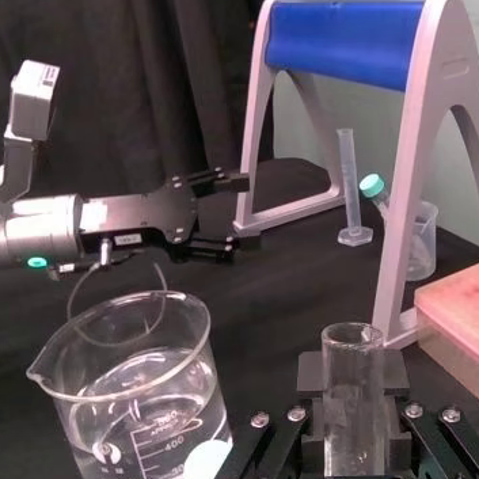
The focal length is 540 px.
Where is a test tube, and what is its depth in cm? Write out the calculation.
Position in the image: (350, 368)
Endpoints: (324, 400), (386, 399)
Span in the image = √((386 - 324)² + (400 - 399)²) = 62 px
True span ≈ 1.8 cm
Depth = focal length · true span / span in the image = 540 · 1.8 / 62 = 15.7 cm
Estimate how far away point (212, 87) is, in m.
0.975
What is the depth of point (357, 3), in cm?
47.0
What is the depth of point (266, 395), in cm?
41.1
